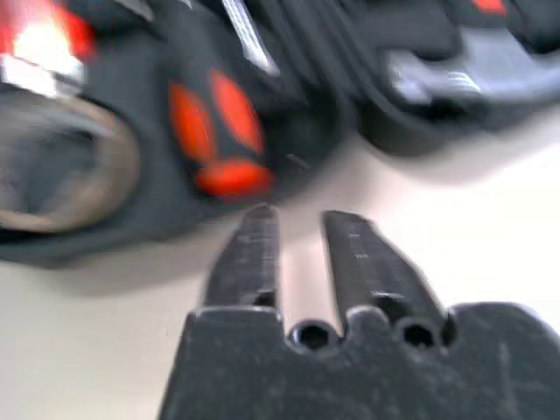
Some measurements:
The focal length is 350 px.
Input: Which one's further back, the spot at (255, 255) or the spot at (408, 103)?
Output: the spot at (408, 103)
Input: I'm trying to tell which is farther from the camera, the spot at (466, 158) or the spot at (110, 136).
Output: the spot at (466, 158)
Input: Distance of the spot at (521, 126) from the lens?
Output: 16.1 centimetres
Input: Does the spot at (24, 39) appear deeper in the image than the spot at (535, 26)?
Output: no
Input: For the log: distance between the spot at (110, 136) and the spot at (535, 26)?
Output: 19.2 centimetres
